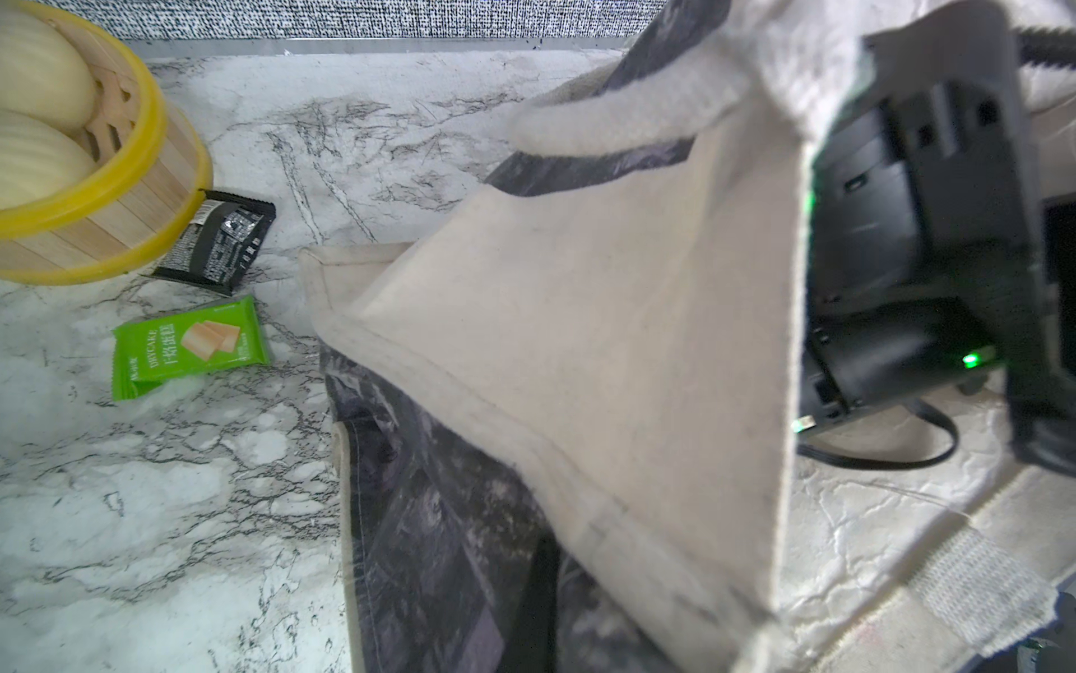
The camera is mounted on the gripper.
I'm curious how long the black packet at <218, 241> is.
71 mm.
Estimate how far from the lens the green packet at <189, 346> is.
250 mm.
